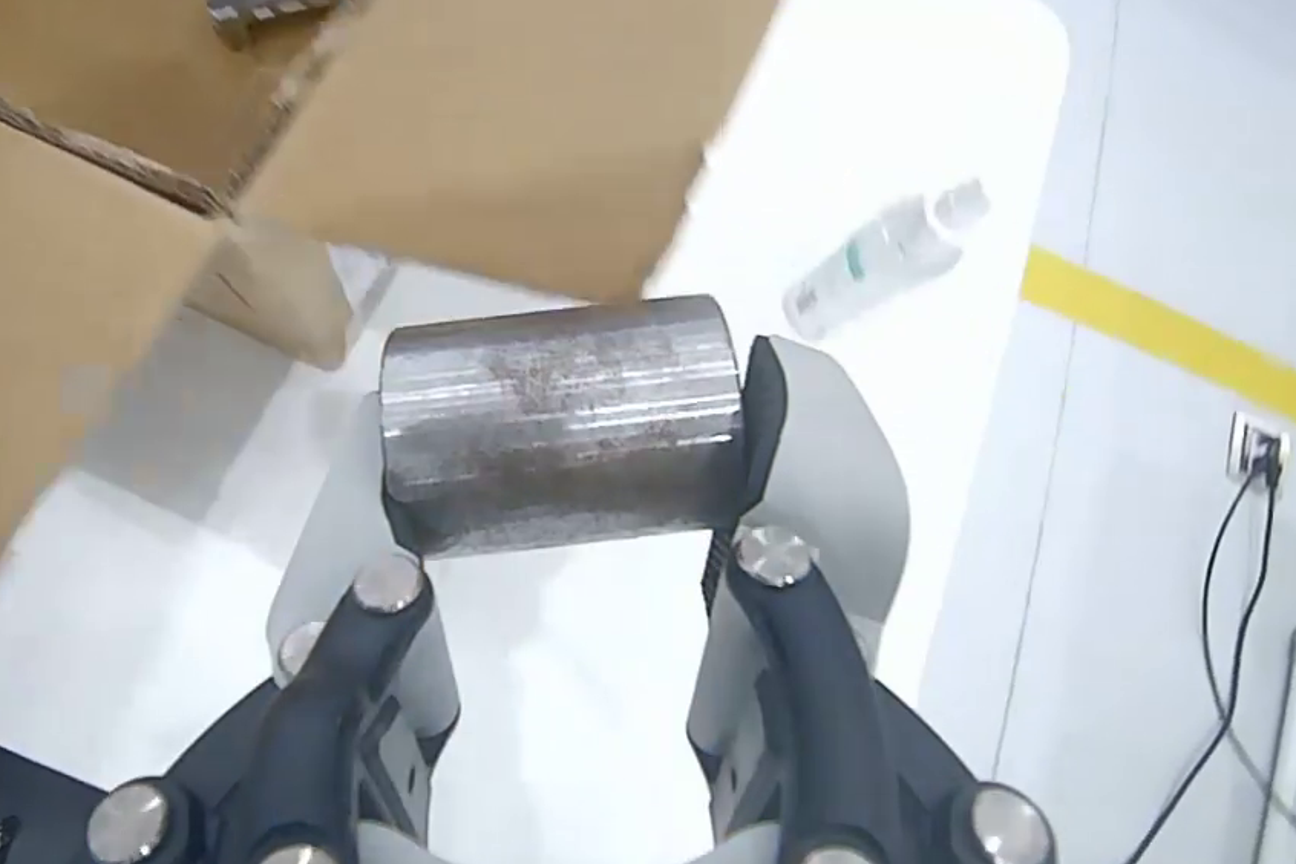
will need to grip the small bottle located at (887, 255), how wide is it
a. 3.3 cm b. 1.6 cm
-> a
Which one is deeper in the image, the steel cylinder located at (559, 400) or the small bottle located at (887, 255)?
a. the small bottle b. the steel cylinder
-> a
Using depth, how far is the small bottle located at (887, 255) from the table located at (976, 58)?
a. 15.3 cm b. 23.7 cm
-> b
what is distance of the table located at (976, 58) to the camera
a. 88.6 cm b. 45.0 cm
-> b
